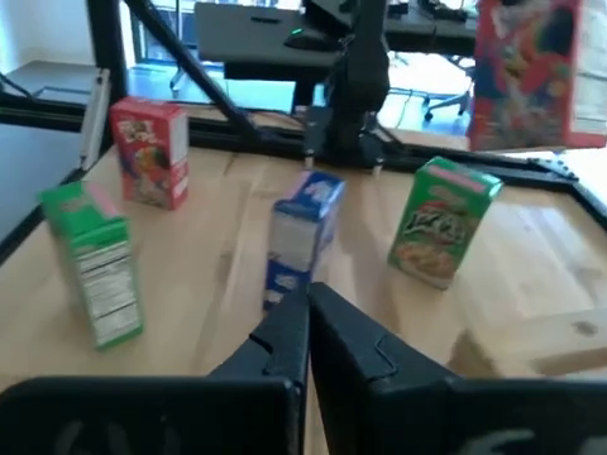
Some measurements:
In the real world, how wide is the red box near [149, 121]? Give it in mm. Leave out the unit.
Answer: 79
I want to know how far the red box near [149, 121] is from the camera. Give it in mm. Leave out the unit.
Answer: 452
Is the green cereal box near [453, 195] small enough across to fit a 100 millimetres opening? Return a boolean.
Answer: true
